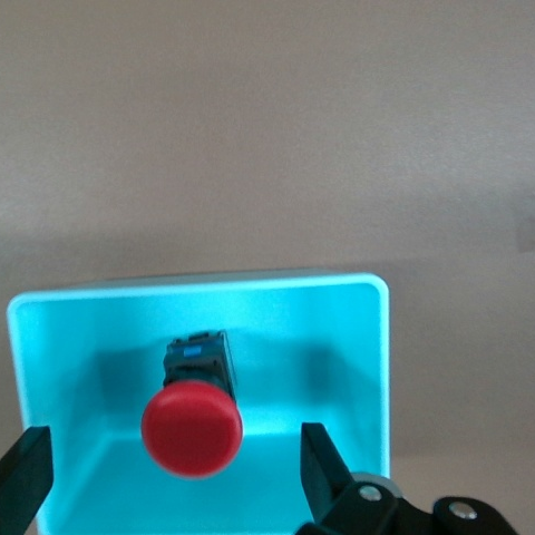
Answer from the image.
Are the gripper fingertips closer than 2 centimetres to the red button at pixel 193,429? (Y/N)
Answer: Y.
